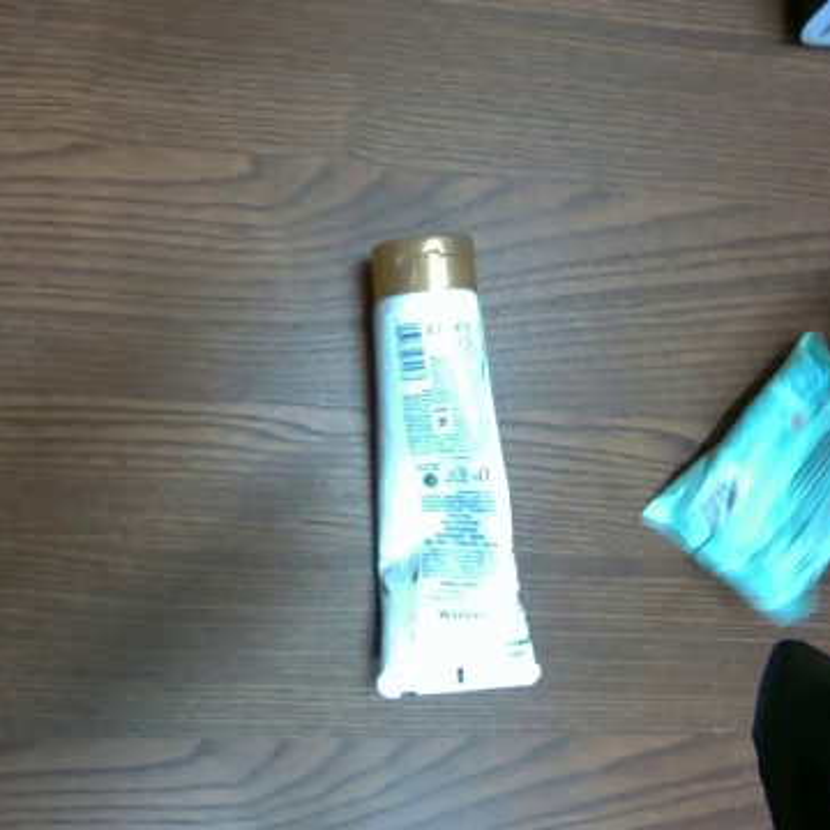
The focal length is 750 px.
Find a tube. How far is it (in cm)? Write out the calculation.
Pixel: (457, 644)
Edge pixels: (417, 239), (458, 689)
Apparent size = sqrt((458 - 417)**2 + (689 - 239)**2) = 452 px
Actual size ~ 20.6 cm
Depth = focal length * actual size / apparent size = 750 * 20.6 / 452 = 34.2 cm
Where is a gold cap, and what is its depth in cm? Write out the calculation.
Pixel: (423, 263)
Edge pixels: (373, 271), (474, 259)
Apparent size = sqrt((474 - 373)**2 + (271 - 259)**2) = 102 px
Actual size ~ 4.6 cm
Depth = focal length * actual size / apparent size = 750 * 4.6 / 102 = 33.8 cm
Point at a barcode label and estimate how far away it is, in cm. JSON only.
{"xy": [406, 333], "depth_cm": 33.0}
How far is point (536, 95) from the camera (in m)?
0.386
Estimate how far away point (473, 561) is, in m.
0.336
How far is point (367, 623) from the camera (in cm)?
36.7
